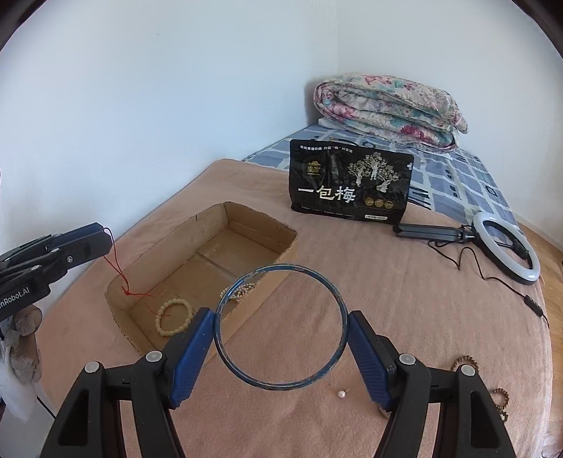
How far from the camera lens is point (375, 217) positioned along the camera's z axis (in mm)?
438

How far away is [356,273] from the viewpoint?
34.7cm

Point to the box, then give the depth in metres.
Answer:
(265,224), 0.369 metres

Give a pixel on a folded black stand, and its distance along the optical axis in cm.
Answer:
(432,232), 39.1 cm

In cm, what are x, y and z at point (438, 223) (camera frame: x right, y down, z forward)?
(35.7, -2.0, 43.6)

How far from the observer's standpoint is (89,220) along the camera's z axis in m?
0.367

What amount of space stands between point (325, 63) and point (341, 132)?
52.2 cm

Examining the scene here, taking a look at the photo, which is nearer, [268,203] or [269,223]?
[269,223]

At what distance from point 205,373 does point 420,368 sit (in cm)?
25.3

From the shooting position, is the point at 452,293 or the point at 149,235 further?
the point at 149,235

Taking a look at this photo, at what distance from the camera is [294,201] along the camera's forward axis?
1.561 ft

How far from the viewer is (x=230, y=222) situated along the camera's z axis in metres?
0.425

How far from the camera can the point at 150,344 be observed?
246 mm

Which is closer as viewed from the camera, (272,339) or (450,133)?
(272,339)

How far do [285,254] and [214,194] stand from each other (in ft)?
1.063

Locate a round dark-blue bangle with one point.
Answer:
(281, 327)

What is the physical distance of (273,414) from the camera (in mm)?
190

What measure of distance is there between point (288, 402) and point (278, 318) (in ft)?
0.377

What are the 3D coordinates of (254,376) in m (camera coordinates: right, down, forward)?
(-0.031, 0.171, 0.227)

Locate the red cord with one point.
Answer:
[121,273]

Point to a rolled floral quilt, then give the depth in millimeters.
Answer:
(387, 107), 880 millimeters

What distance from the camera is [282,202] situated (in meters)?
0.508

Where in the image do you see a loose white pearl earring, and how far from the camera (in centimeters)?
(342, 393), 20.2 centimeters
